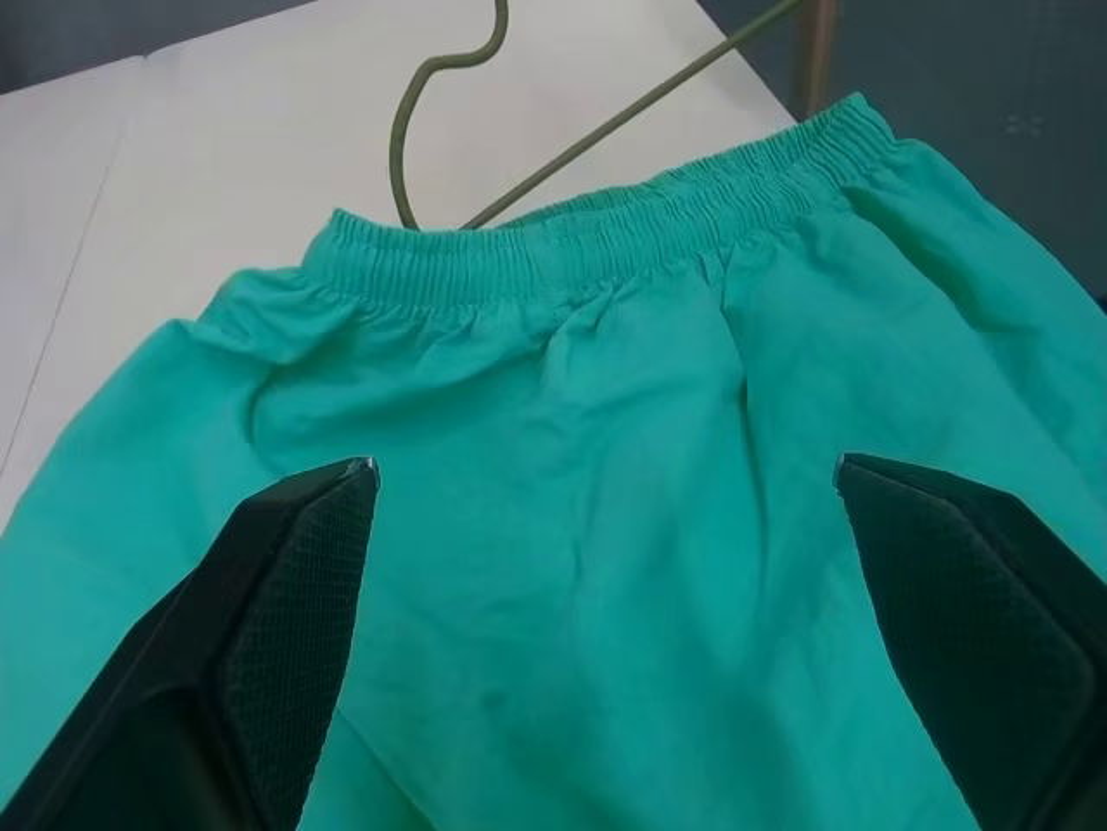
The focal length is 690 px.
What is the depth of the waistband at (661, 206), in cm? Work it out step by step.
True size ≈ 20.9 cm
Opposite edges: (323, 282), (883, 157)
Size in pixels = √((883 − 323)² + (282 − 157)²) = 574 px
Distance = focal length × true size ÷ size in pixels = 690 × 20.9 ÷ 574 = 25.1 cm
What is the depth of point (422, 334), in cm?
23.6
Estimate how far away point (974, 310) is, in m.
0.212
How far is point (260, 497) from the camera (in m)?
0.083
